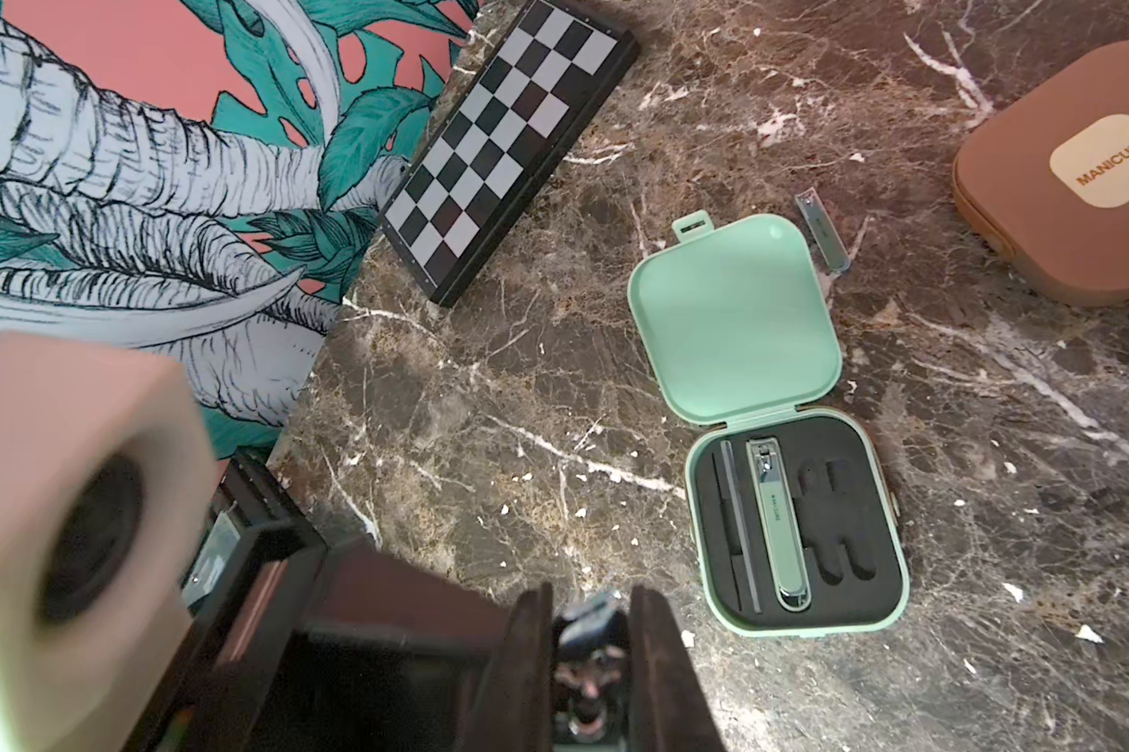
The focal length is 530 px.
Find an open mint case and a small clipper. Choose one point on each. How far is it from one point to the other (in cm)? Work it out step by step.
Open mint case: pixel (738, 318), depth ≈ 31.6 cm
Small clipper: pixel (823, 229), depth ≈ 34.6 cm
Offset in the image plane ≈ 8.3 cm
Depth offset = 34.6 - 31.6 = 3.0 cm
Straight-line distance = sqrt(offset in the image plane^2 + depth offset^2) = sqrt(8.3^2 + 3.0^2) = 8.8 cm
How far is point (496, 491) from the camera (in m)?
0.43
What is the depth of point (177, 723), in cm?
9.9
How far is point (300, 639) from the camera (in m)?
0.11
